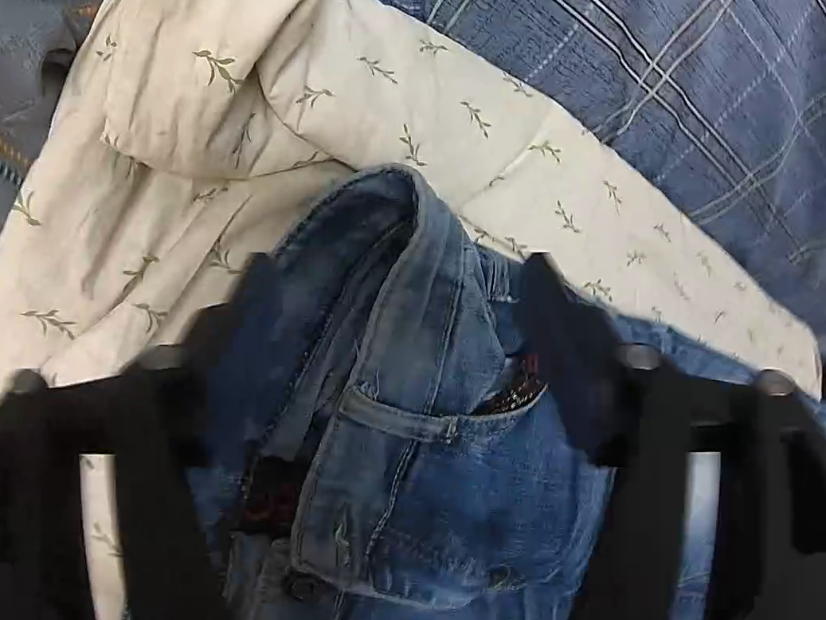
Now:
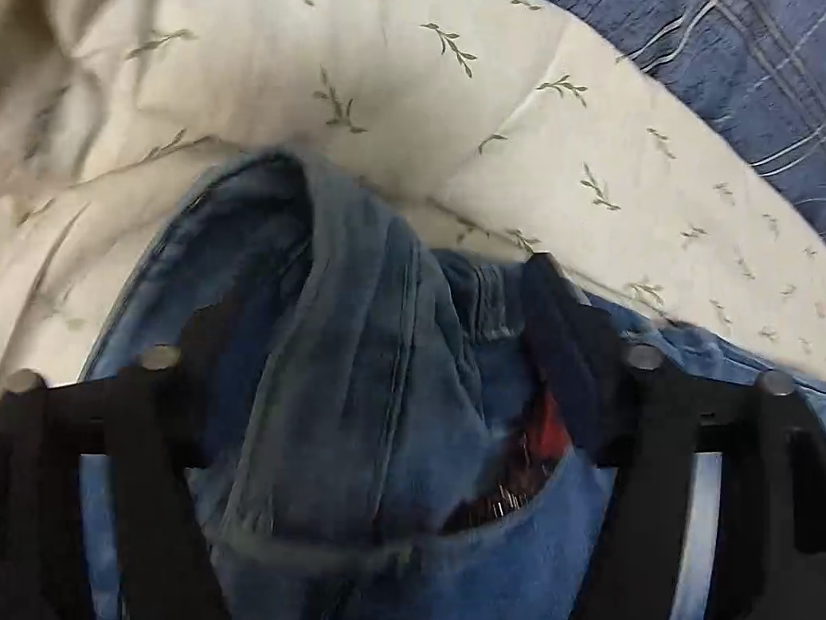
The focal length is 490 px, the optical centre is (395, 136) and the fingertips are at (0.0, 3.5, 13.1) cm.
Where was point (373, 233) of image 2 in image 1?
[443, 220]
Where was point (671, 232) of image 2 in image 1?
[620, 253]
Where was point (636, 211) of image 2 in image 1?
[593, 236]
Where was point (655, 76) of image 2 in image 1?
[610, 145]
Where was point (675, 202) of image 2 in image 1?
[623, 234]
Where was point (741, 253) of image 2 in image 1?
[678, 278]
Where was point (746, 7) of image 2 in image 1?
[676, 97]
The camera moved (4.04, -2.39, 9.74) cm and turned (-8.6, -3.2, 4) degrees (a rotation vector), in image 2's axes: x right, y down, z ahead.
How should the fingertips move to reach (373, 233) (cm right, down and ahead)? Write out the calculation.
Same point in image 1: (443, 220)
Lens distortion: small
Corrected for the turn = (443, 220) rotated by (8.6, 3.2, -4) degrees = (473, 142)
Shift in x = 473 − 373 = 100 px
Pixels from centre = 473 − 395 = 78 px
Depth = (focal length × move right − pixels from centre × move ahead) ÷ shift = (490 × 4.04 − 78 × 9.74) ÷ 100 = (1979.6 − 759.72) ÷ 100 = 1219.88 ÷ 100 = 12.2 cm
Right of the camera = (x − centre x) × depth ÷ focal length = (373 − 395) × 12.2 ÷ 490 = -0.5 cm
Down from the camera = (y − centre y) × depth ÷ focal length = (233 − 136) × 12.2 ÷ 490 = 2.4 cm
Offset = (right, down, depth) − fingertips = (-0.5, 2.4, 12.2) − (0.0, 3.5, 13.1) = (-0.5, -1.1, -0.9) cm
Would the fingertips close on that exact spot? maybe
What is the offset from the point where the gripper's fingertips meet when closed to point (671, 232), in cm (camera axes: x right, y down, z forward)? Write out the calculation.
Same point in image 1: (620, 253)
Lens distortion: large, but it has little effect on this depth
Corrected for the turn = (620, 253) rotated by (8.6, 3.2, -4) degrees = (654, 163)
Shift in y = 163 − 232 = -69 px
Pixels from centre = 163 − 136 = 27 px
Depth = (focal length × move down − pixels from centre × move ahead) ÷ shift = (490 × (-2.39) − 27 × 9.74) ÷ (-69) = (-1171.1 − 262.98) ÷ (-69) = -1434.08 ÷ (-69) = 20.8 cm
Right of the camera ≈ 13.5 cm
Down from the camera ≈ 4.6 cm
Offset = (right, down, depth) − fingertips = (13.5, 4.6, 20.8) − (0.0, 3.5, 13.1) = (13.5, 1.1, 7.7) cm
Would the fingertips close on that exact spot? no
